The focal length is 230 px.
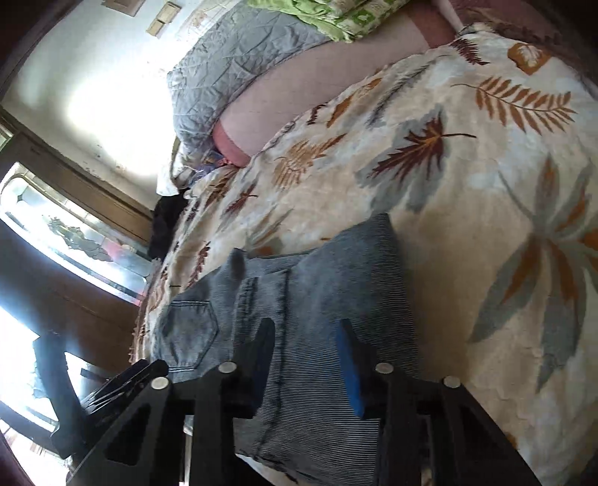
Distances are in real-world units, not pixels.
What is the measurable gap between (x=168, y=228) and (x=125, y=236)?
56.7 centimetres

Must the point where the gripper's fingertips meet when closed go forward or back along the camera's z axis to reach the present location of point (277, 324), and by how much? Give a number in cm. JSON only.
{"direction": "forward", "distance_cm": 6.6}

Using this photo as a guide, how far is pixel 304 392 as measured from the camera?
0.483 feet

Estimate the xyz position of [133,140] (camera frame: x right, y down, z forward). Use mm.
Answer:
(-919, -669, 852)

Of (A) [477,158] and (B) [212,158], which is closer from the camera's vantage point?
(A) [477,158]

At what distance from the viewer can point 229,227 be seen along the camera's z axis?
0.447m

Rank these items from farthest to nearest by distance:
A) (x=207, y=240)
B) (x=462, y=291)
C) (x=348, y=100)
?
1. (x=207, y=240)
2. (x=348, y=100)
3. (x=462, y=291)

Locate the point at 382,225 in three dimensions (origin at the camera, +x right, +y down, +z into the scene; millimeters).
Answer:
(58, -28, 160)

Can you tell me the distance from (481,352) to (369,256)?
0.332 ft

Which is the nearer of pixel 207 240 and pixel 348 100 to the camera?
pixel 348 100

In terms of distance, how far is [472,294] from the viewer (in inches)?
4.62

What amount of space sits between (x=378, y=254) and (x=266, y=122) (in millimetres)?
581

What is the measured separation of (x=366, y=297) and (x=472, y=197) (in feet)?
0.392

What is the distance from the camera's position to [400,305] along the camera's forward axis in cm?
12.8

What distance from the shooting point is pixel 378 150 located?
0.806 feet

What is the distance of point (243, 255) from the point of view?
300 mm

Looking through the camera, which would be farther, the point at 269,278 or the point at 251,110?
the point at 251,110

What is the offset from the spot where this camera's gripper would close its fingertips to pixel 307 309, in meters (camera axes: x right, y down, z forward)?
(0.002, 0.000, 0.052)

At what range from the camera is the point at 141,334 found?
1.988ft

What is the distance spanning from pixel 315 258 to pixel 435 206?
113mm

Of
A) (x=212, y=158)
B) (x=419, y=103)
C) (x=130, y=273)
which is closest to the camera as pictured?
(x=419, y=103)

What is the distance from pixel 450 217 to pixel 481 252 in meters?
0.042

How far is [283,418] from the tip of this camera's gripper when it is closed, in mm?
82

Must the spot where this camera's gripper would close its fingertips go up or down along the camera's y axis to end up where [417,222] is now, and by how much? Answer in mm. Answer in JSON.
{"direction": "up", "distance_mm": 71}

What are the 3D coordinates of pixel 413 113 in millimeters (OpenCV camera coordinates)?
(143, -196, 227)

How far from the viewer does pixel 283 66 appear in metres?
0.425

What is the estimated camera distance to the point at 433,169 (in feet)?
0.588
